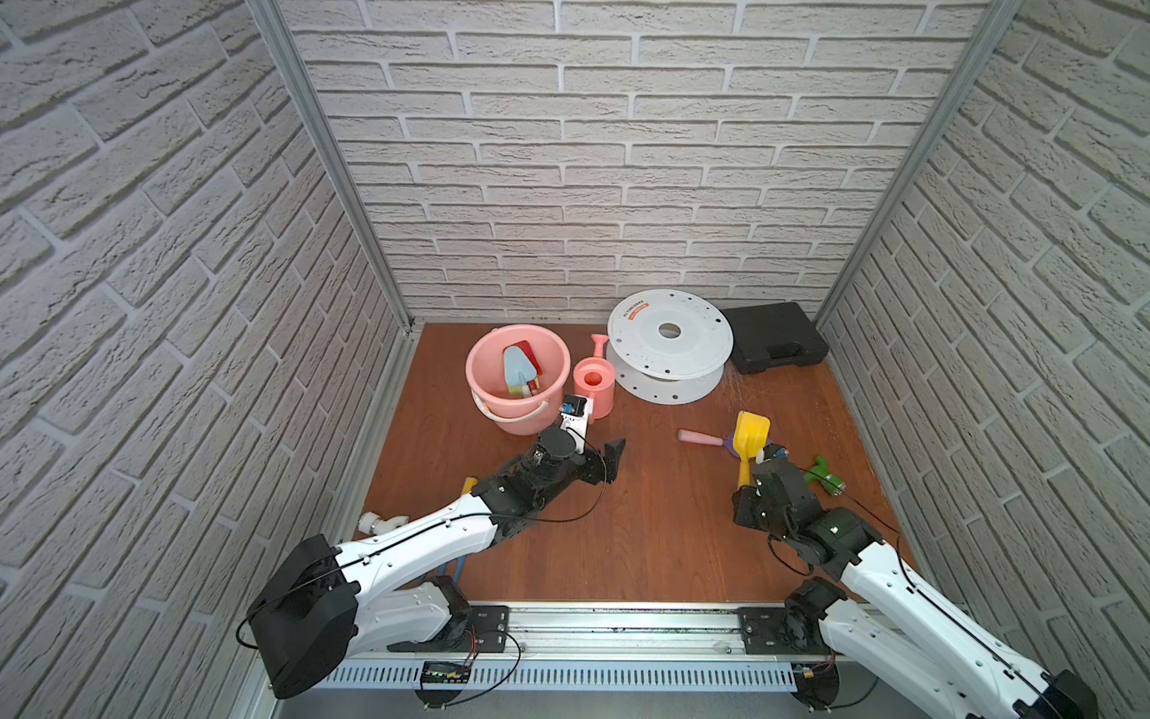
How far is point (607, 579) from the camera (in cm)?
81.2
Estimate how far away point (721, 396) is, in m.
1.076
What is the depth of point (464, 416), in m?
1.033
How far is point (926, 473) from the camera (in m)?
0.870
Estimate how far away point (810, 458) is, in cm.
96.8
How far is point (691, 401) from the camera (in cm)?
105.6
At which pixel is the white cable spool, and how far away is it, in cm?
(665, 347), 104.2 cm
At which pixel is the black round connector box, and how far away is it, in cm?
(822, 680), 74.0 cm
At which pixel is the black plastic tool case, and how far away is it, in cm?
(769, 335), 111.0 cm
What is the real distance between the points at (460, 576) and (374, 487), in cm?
28.1
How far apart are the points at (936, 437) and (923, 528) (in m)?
0.195
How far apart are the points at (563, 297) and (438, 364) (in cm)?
38.3
